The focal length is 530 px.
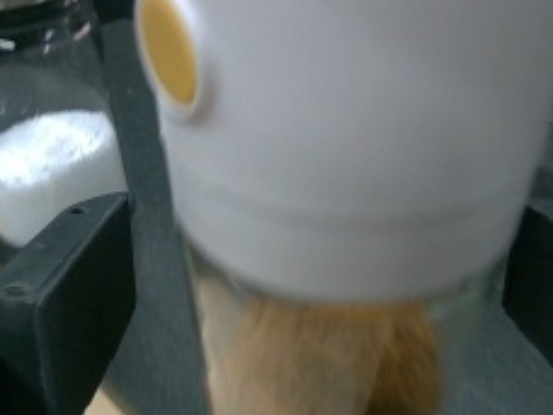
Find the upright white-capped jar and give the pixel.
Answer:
[340, 200]

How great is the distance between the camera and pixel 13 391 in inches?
2.72

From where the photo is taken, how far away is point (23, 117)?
0.15 metres

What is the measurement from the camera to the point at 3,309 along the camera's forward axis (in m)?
0.07

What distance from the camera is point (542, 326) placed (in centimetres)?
8.9

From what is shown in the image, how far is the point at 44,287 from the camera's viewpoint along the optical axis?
0.224 feet

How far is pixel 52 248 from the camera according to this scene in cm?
7.8

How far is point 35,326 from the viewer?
66mm
